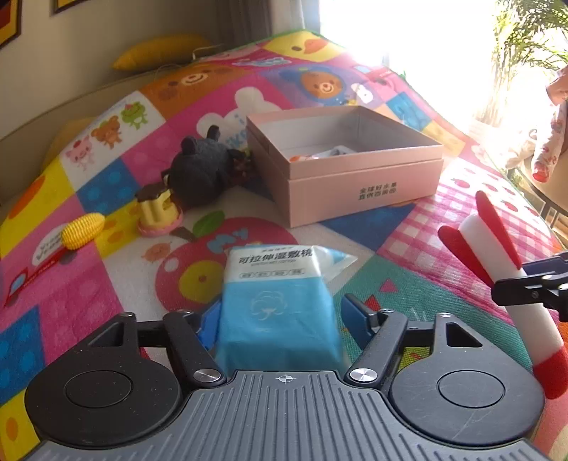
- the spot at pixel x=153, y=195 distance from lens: 24.8 cm
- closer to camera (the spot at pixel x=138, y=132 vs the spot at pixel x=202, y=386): The spot at pixel x=202, y=386
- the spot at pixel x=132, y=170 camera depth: 35.8 cm
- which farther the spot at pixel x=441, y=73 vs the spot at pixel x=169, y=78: The spot at pixel x=441, y=73
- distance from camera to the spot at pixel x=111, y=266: 23.0 cm
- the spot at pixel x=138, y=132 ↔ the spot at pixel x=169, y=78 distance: 14.4 cm
